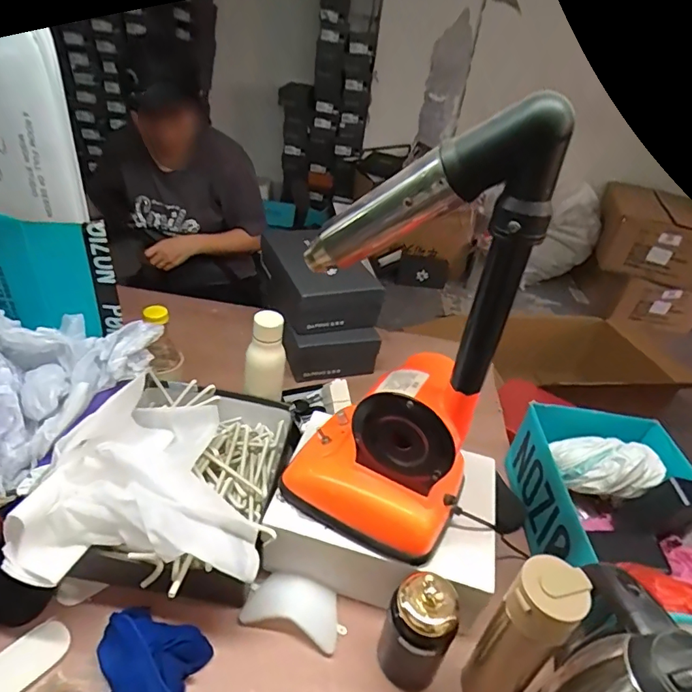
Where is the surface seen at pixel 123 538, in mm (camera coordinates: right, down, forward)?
(-259, 223, 576)

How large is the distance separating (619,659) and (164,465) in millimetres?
545

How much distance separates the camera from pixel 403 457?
0.588 m

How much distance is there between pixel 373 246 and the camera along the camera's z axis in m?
0.505

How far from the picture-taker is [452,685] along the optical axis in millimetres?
614

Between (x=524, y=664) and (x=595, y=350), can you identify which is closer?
(x=524, y=664)

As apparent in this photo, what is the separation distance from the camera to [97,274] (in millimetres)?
743

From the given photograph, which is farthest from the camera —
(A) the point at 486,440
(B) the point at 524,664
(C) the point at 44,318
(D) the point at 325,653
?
(A) the point at 486,440

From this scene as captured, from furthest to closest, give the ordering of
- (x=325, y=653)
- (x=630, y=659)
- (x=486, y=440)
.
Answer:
(x=486, y=440) → (x=325, y=653) → (x=630, y=659)

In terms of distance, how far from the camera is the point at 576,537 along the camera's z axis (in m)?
0.673

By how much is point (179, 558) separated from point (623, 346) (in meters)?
2.280

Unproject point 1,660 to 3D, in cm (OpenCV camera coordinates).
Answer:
(-38.9, 35.5, 55.9)

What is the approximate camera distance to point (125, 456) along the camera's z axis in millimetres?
600

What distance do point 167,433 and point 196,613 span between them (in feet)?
0.804

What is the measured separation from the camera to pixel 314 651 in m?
0.612

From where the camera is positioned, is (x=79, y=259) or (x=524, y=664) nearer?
(x=524, y=664)

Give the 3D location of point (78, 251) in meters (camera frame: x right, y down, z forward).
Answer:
(-0.388, -0.138, 0.718)

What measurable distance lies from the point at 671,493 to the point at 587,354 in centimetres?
173.8

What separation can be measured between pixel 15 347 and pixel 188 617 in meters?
0.426

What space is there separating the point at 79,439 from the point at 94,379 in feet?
0.408

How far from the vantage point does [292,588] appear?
0.654 m

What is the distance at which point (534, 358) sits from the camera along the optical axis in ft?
7.572

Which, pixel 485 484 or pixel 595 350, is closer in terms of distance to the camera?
pixel 485 484
